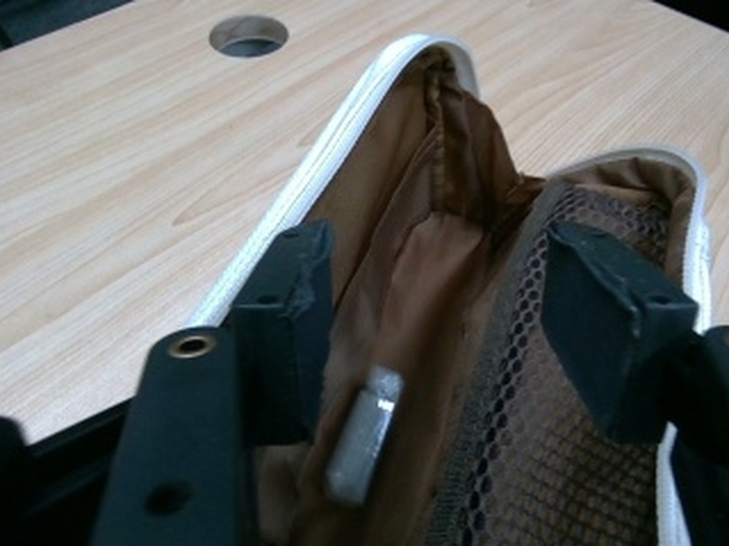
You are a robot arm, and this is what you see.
<question>How far back from the lens is the point at x=531, y=353, in mm?</question>
<answer>about 136 mm</answer>
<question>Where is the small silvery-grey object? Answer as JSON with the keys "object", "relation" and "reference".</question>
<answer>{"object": "small silvery-grey object", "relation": "in", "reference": "open zip pouch"}</answer>
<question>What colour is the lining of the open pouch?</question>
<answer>The lining of the pouch is brown.</answer>
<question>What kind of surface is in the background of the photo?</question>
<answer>It is a light tabletop with a wood-grain pattern and a round hole in it.</answer>
<question>What is the depth value of the pouch at pixel x=436, y=217, in mm?</question>
<answer>about 220 mm</answer>
